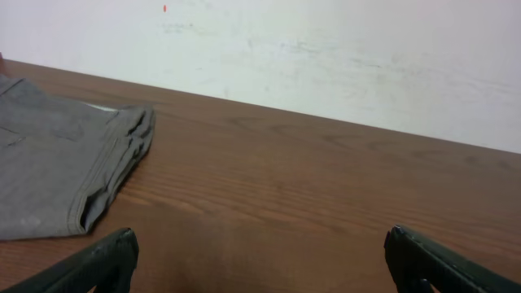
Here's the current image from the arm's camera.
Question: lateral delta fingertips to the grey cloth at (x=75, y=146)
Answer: The lateral move that lines the hand up with the grey cloth at (x=75, y=146) is 25.7 cm to the left.

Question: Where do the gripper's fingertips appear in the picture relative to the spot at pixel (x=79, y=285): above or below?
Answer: The gripper's fingertips appear above the spot at pixel (x=79, y=285) in the picture.

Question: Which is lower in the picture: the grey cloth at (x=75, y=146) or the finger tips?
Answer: In the picture, the finger tips appear lower than the grey cloth at (x=75, y=146).

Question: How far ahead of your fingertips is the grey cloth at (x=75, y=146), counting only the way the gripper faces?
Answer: The approach depth from the fingertips to the grey cloth at (x=75, y=146) is about 25.2 cm.

